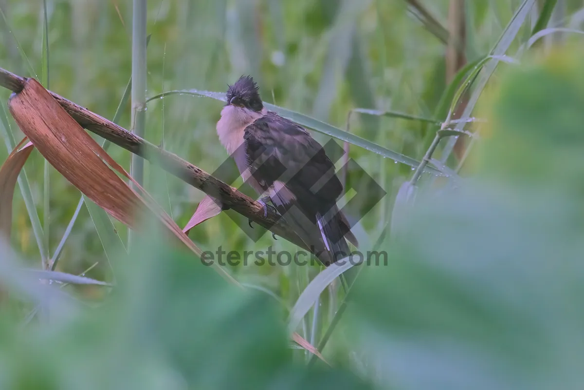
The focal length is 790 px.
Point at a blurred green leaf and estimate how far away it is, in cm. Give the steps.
Location: (394, 115)
Edge pixels: (353, 109), (440, 122)
Size in pixels = sqrt((440 - 353)^2 + (122 - 109)^2) = 88 px
Actual size: about 10.0 cm
Depth = focal length * actual size / size in pixels = 790 * 10.0 / 88 = 89.8 cm
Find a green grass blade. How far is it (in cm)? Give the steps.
Location: (314, 126)
Edge pixels: (148, 99), (440, 173)
Size in pixels = sqrt((440 - 148)^2 + (173 - 99)^2) = 301 px
Actual size: about 32.3 cm
Depth = focal length * actual size / size in pixels = 790 * 32.3 / 301 = 84.8 cm
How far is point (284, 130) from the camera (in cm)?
119.3
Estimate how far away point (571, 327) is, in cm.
41.5
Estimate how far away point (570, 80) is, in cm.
42.2
